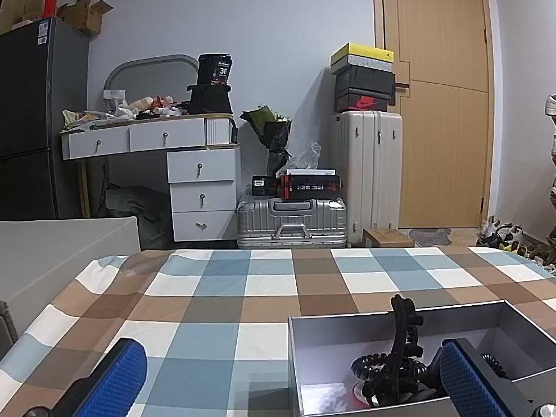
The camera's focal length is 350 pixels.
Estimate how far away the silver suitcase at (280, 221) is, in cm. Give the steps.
Actual span ≈ 46.8 cm
Opposite edges: (237, 222), (346, 221)
Span in the image = √((346 − 237)² + (222 − 221)²) = 109 px
Distance from the camera = focal length × actual span ÷ span in the image = 350 × 46.8 ÷ 109 = 150.3 cm
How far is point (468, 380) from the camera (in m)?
0.085
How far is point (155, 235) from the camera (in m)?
1.788
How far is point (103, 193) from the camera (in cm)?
182.6
